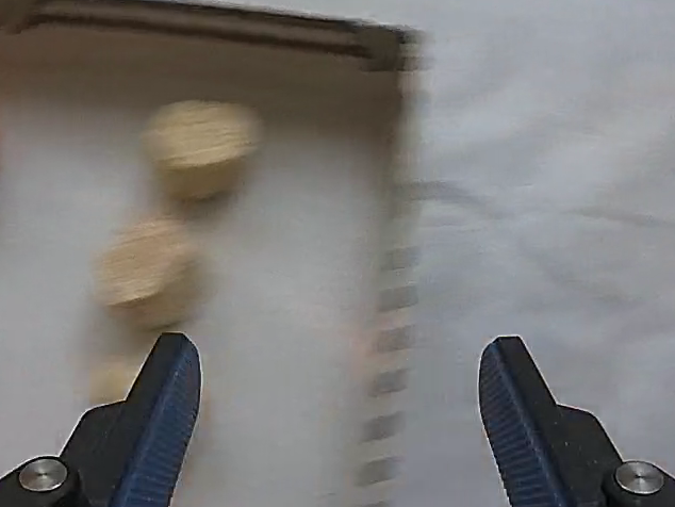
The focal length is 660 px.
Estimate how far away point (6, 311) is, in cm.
17.7
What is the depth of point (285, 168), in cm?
20.5
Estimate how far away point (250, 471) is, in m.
0.164
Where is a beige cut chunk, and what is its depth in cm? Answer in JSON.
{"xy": [199, 147], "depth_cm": 18.7}
